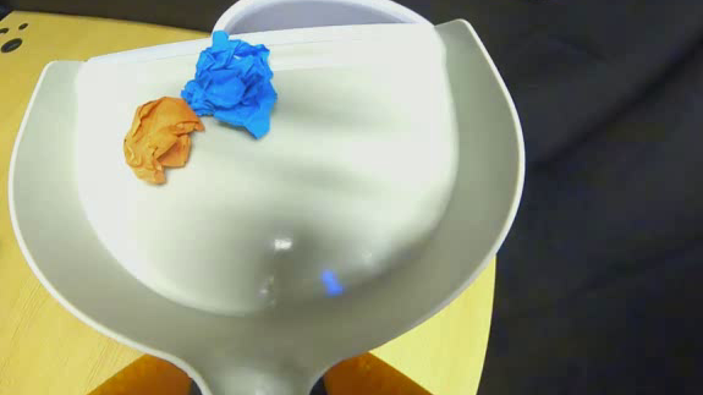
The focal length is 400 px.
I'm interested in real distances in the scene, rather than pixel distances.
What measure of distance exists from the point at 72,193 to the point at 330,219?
0.115 meters

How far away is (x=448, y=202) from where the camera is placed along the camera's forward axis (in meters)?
0.155

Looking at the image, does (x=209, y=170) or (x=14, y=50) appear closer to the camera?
(x=209, y=170)

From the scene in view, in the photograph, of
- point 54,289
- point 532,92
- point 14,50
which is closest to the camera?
point 54,289

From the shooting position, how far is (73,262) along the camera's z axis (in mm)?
119

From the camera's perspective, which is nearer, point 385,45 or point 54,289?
point 54,289

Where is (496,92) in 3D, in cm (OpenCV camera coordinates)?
(5.9, -4.4, 14.2)

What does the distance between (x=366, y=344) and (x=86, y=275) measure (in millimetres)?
104

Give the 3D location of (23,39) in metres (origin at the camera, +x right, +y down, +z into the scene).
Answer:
(-0.521, -0.290, 0.420)

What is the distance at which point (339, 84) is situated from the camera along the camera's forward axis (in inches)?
6.50

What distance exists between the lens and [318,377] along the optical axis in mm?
104

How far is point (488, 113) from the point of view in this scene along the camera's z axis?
145 millimetres

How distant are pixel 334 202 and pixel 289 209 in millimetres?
18

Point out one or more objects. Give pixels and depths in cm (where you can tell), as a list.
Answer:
- white garbage bin [314,3]
- crumpled blue paper ball [231,82]: 15.5 cm
- dustpan [314,201]: 15.7 cm

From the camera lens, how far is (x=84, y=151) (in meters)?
0.151

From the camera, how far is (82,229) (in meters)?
0.137

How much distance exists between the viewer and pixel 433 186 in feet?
0.518
